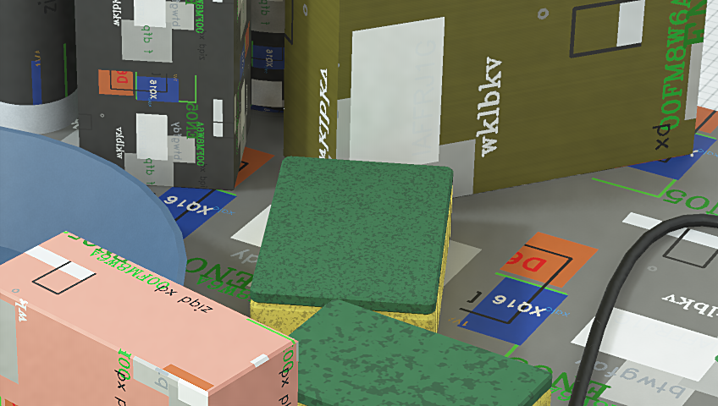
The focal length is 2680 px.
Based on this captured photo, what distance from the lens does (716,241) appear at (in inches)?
44.94

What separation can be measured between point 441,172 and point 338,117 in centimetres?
4.9

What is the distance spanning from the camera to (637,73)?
1.175 m

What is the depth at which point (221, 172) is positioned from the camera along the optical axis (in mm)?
1165

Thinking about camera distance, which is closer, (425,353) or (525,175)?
(425,353)

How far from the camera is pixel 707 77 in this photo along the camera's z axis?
2.725 m

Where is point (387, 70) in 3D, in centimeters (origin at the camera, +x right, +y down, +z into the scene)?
(1.2, -5.6, 112.3)

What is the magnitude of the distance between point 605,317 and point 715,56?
172.4cm

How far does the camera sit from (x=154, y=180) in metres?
1.170

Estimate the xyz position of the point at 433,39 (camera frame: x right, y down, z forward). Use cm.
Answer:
(3.1, -6.9, 112.5)

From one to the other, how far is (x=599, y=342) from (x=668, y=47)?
17.3cm

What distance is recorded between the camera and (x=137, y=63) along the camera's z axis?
3.748ft

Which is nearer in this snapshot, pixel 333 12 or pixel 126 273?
pixel 126 273

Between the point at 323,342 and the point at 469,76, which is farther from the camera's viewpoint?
the point at 469,76

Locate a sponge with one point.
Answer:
(354,241)

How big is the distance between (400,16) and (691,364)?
0.623ft

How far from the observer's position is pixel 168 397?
28.00 inches

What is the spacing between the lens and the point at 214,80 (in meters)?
1.143
